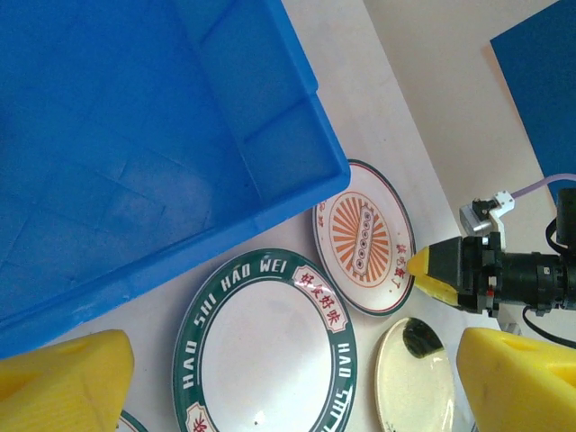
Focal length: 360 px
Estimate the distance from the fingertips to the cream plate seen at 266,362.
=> 213 millimetres
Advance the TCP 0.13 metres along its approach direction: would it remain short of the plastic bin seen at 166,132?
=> Yes
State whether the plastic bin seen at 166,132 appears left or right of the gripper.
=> Left
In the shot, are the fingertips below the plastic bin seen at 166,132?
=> Yes
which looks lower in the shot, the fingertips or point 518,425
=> Point 518,425
